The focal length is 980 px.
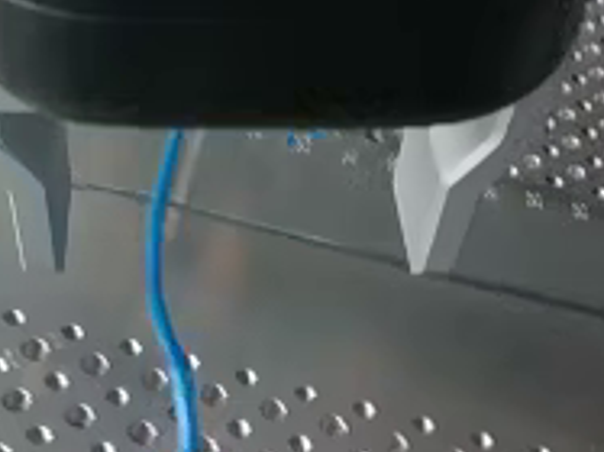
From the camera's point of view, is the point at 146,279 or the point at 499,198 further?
the point at 499,198

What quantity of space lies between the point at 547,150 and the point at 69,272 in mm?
235

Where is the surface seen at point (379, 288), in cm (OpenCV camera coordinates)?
(2.9, 2.4, 37.9)

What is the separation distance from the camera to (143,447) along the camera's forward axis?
0.294 metres

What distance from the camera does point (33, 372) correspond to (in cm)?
30.2

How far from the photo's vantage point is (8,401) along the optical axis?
293 mm

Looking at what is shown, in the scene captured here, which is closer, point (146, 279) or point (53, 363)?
point (53, 363)

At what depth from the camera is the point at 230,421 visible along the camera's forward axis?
313 millimetres

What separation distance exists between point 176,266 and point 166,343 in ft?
0.136

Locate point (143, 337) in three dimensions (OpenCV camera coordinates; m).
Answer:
(-0.053, 0.038, 0.328)

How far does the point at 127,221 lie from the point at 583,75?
0.857ft

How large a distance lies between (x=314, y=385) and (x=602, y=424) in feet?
0.336

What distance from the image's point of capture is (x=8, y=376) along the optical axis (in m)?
0.297

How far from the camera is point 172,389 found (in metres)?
0.313

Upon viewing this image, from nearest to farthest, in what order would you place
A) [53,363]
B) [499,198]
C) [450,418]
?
[53,363], [450,418], [499,198]

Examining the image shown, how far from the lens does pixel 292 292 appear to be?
1.195ft

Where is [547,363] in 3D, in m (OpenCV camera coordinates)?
(0.088, 0.050, 0.376)

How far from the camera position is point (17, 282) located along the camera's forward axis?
1.069 ft

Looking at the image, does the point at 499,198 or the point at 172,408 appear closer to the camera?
the point at 172,408

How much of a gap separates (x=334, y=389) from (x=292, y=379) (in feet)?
0.047

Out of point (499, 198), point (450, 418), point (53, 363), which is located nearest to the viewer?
point (53, 363)

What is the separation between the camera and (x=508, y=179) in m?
0.442

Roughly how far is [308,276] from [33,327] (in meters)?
0.108
